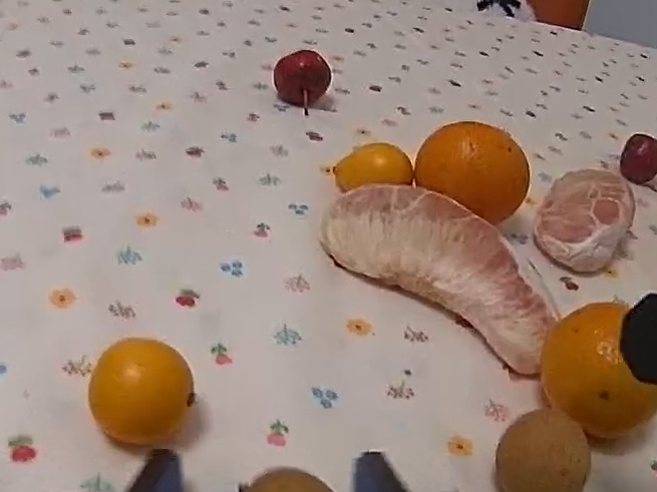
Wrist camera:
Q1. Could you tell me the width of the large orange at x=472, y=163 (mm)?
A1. roughly 42 mm

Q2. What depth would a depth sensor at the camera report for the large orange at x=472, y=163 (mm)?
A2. roughly 256 mm

